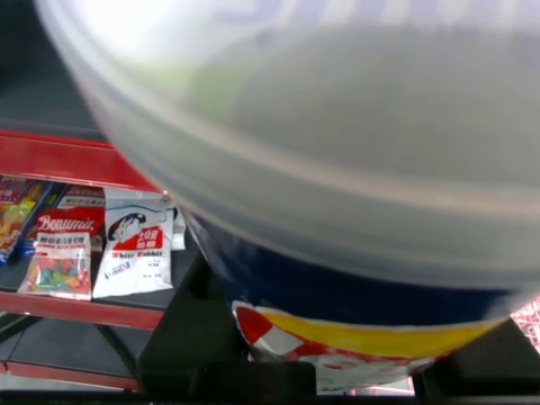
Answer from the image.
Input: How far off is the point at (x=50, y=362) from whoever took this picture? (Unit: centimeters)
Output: roughly 97.3cm
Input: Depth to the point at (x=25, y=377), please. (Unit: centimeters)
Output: roughly 99.7cm
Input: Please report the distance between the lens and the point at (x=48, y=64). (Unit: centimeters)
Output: roughly 37.4cm
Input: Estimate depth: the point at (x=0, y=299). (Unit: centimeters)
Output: roughly 67.3cm
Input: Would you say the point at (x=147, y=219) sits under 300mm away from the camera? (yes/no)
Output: no
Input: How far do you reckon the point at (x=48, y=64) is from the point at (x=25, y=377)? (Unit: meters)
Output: roughly 0.958m
